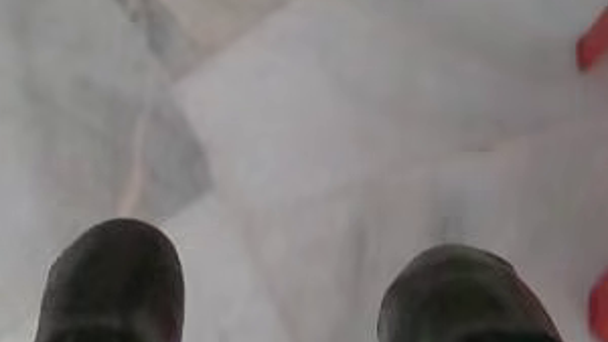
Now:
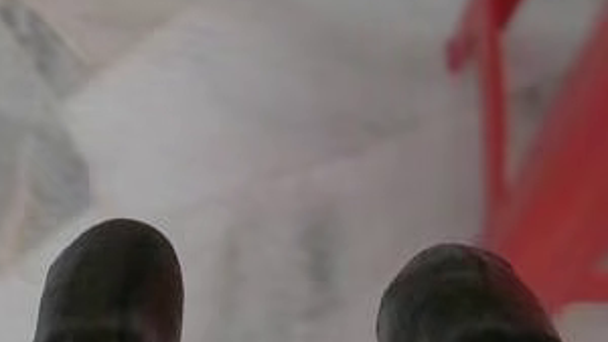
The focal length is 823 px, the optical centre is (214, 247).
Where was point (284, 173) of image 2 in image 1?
[410, 166]
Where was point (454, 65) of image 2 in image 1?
[586, 65]
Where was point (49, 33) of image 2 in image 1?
[162, 10]
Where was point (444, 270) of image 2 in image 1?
on the gripper
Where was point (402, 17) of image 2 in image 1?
[529, 11]
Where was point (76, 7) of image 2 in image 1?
out of view
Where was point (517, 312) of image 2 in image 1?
on the gripper
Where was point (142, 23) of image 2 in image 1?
[259, 4]
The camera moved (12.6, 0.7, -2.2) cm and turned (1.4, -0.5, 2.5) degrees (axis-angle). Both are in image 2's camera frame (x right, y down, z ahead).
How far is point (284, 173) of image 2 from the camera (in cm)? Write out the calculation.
Same point in image 1: (410, 166)
Lens distortion: small
With the camera's turn undone = (410, 166) rotated by (-1.4, 0.5, -2.5) degrees = (414, 177)
Disparity in x = 414 − 284 = 130 px
Pixels from centre = 414 − 214 = 200 px
Depth = (focal length × move right − pixels from centre × move ahead) ÷ disparity = (823 × 12.6 − 200 × (-2.2)) ÷ 130 = (10369.8 − (-440)) ÷ 130 = 10809.8 ÷ 130 = 83.2 cm
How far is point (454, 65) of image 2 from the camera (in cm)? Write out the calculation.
Same point in image 1: (586, 65)
Lens distortion: small
With the camera's turn undone = (586, 65) rotated by (-1.4, 0.5, -2.5) degrees = (585, 69)
Disparity in x = 585 − 454 = 131 px
Pixels from centre = 585 − 214 = 371 px
Depth = (focal length × move right − pixels from centre × move ahead) ÷ disparity = (823 × 12.6 − 371 × (-2.2)) ÷ 131 = (10369.8 − (-816.2)) ÷ 131 = 11186 ÷ 131 = 85.4 cm
